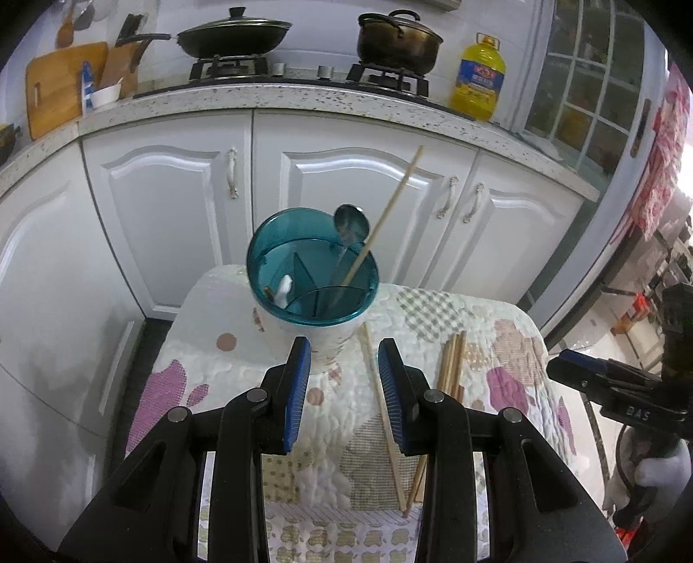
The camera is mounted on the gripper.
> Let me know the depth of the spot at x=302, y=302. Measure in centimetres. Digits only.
25.8
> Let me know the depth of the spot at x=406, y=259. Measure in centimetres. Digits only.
65.6
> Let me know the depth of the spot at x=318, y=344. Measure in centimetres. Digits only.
22.7
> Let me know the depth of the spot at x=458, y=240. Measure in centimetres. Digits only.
61.9
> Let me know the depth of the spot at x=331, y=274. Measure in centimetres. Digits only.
28.5
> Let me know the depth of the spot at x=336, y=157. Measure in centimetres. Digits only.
46.2
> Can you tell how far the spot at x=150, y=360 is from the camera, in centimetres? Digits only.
68.5
